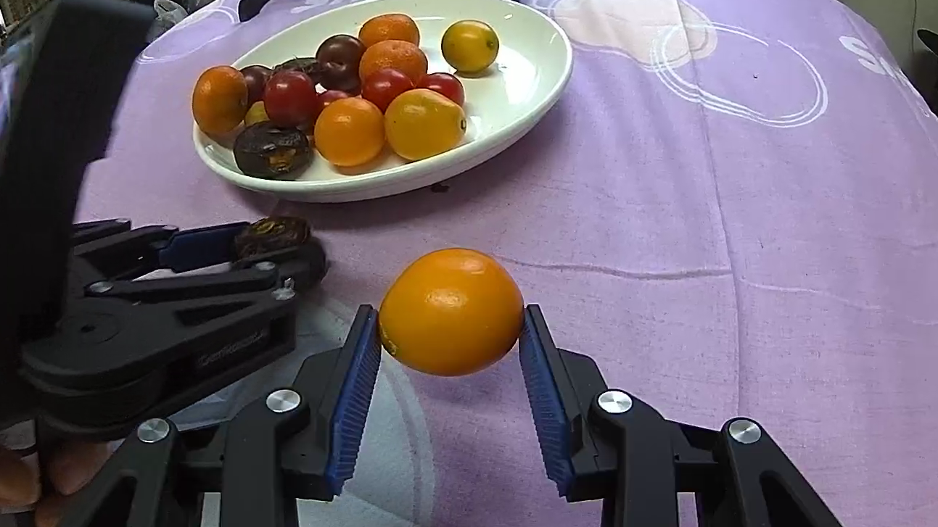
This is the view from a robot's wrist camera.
Sweeping a vertical line from the image's left edge toward its right, would it reach the dark fruit near (268, 151) before the orange fruit near (450, 314)?
Answer:
yes
With +z pointing forward from the camera, does the orange fruit near (450, 314) have the greater z coordinate compared with the dark fruit near (268, 151)?
Answer:
no
If the image were spun half a turn in its own plane, would the dark fruit near (268, 151) lie to the left or right of the orange fruit near (450, 314)?
Answer:
right
